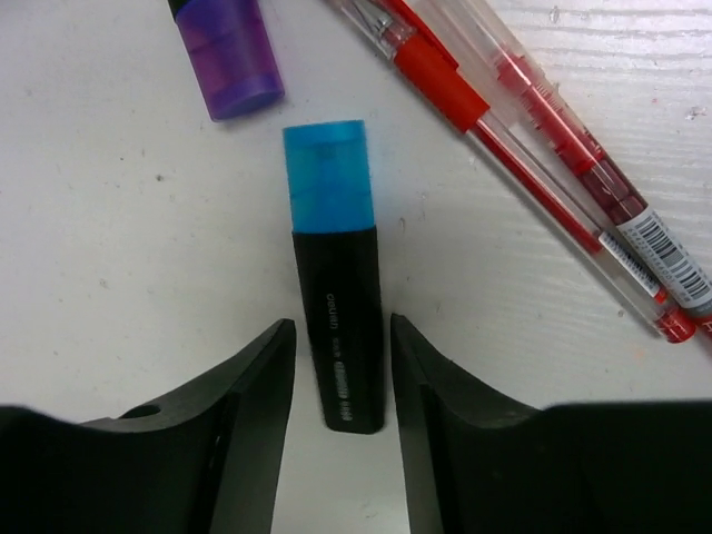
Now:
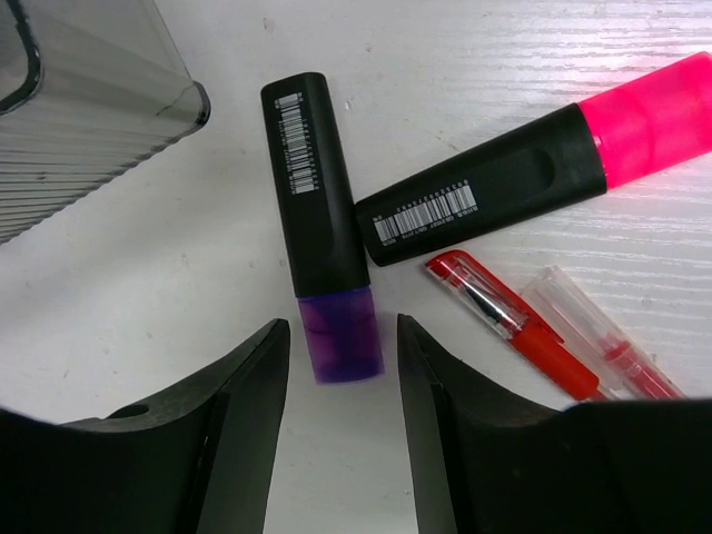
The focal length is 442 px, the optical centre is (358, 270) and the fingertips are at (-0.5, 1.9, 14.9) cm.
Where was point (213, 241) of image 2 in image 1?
out of view
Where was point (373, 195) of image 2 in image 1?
out of view
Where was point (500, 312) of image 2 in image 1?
[383, 20]
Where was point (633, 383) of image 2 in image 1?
[528, 111]
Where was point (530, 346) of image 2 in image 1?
[414, 64]
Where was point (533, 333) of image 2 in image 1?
[418, 46]
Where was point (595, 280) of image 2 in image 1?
out of view
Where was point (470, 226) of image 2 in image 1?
out of view
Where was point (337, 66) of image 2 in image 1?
out of view
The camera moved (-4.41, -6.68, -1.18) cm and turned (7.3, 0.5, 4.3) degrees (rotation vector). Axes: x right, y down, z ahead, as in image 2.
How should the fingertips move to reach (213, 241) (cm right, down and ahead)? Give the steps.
Match in image 1: out of view, so can't triangulate
Depth by eye ≈ 17.3 cm
Right of the camera = (x - centre x) * depth / focal length = (213 - 358) * 17.3 / 442 = -5.7 cm
Down from the camera = (y - centre y) * depth / focal length = (241 - 270) * 17.3 / 442 = -1.1 cm
From the fingertips = (right, down, depth) - fingertips = (-5.7, -1.1, 17.3) - (-0.5, 1.9, 14.9) = (-5.2, -3.0, 2.4) cm
Is that point where the fingertips would close? no
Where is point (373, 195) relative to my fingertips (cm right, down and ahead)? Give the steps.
Match in image 1: out of view, so can't triangulate
Depth by eye ≈ 14.4 cm
Right of the camera = (x - centre x) * depth / focal length = (373 - 358) * 14.4 / 442 = 0.5 cm
Down from the camera = (y - centre y) * depth / focal length = (195 - 270) * 14.4 / 442 = -2.4 cm
From the fingertips = (right, down, depth) - fingertips = (0.5, -2.4, 14.4) - (-0.5, 1.9, 14.9) = (1.0, -4.3, -0.5) cm
Is that point where the fingertips would close? no
